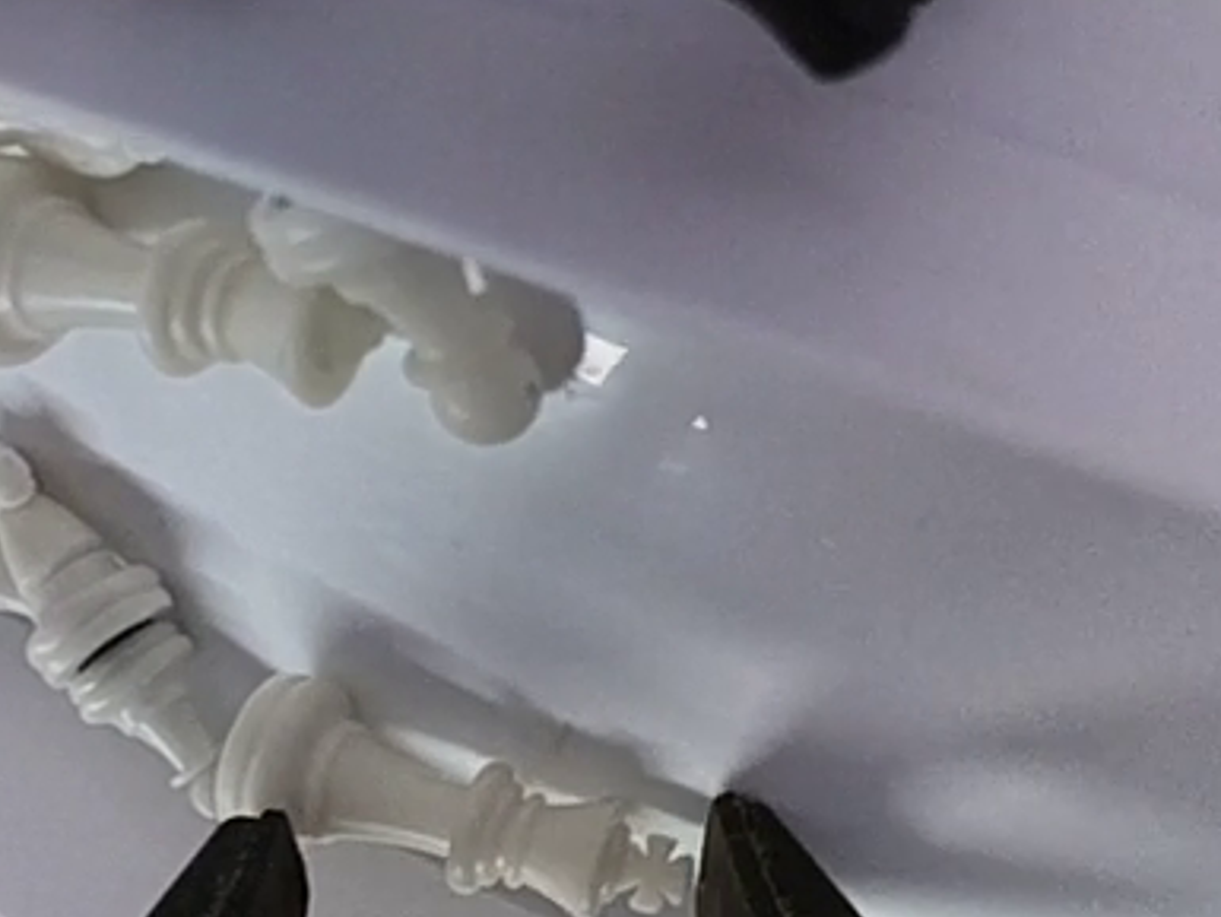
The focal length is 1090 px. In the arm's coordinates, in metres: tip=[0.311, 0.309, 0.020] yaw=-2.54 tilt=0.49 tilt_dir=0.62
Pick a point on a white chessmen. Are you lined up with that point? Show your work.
White chessmen: at (302, 759)
Spot straight below the gripper: (503, 850)
Gap right in the image ≈ -0.022 m
Gap up in the image ≈ 0.003 m
Image right, in the arm's axes = (cos(yaw), sin(yaw)) = (cos(-2.54), sin(-2.54)) = (-0.824, -0.566)
Image up, in the arm's axes = (-sin(yaw), cos(yaw)) = (0.566, -0.824)
Move = gap right × image right + gap up × image up = -0.022 × (-0.824, -0.566) + 0.003 × (0.566, -0.824) = (0.020, 0.010) m
Target = tip + move = (0.311, 0.309) + (0.020, 0.010) = (0.331, 0.319) m
Length of the move = √(0.020² + 0.010²) = 0.022 m
Lined up (within 0.02 m)? 0.022 ≥ 0.02, so no
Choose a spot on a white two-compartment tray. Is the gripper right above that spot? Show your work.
White two-compartment tray: at (1006, 512)
Spot straight below the gripper: (503, 850)
Gap right in the image ≈ 0.035 m
Gap up in the image ≈ 0.045 m
Image right, in the arm's axes = (cos(yaw), sin(yaw)) = (cos(-2.54), sin(-2.54)) = (-0.824, -0.566)
Image up, in the arm's axes = (-sin(yaw), cos(yaw)) = (0.566, -0.824)
Move = gap right × image right + gap up × image up = 0.035 × (-0.824, -0.566) + 0.045 × (0.566, -0.824) = (-0.003, -0.057) m
Target = tip + move = (0.311, 0.309) + (-0.003, -0.057) = (0.308, 0.252) m
Length of the move = √((-0.003)² + (-0.057)²) = 0.057 m
Lined up (within 0.02 m)? 0.057 ≥ 0.02, so no
